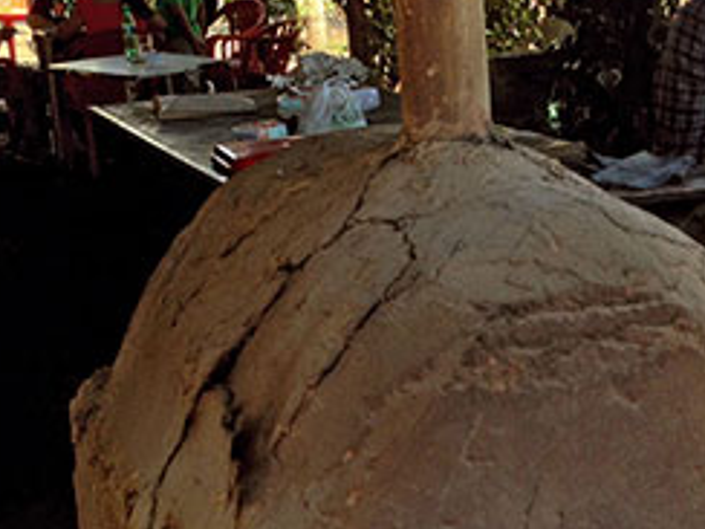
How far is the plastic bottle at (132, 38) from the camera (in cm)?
889.1
